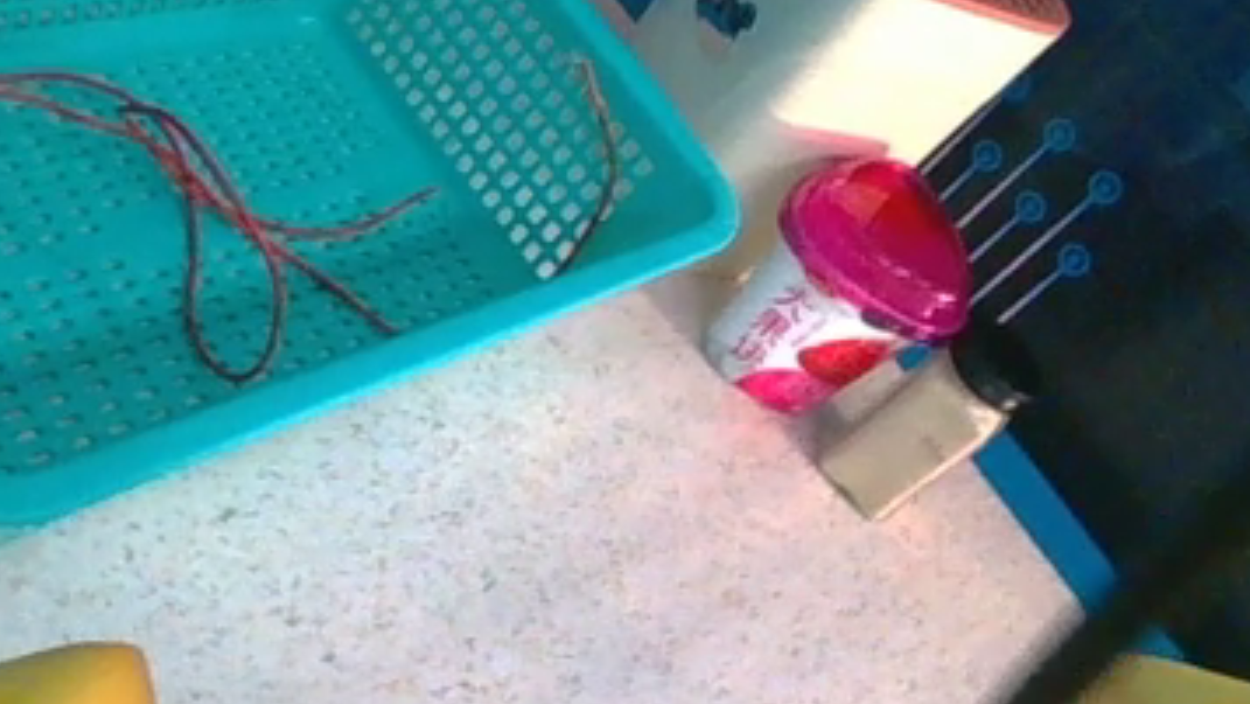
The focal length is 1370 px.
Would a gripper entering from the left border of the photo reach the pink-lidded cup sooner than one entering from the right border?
no
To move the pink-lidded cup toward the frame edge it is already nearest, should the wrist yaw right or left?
left
